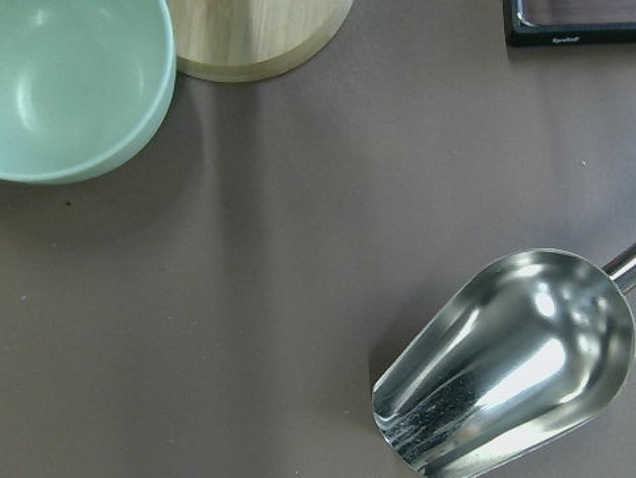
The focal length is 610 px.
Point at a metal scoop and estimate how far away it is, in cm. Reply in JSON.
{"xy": [529, 350], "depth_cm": 33.7}
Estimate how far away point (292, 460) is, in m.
0.347
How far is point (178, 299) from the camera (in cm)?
34.8
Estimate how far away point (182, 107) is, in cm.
35.5
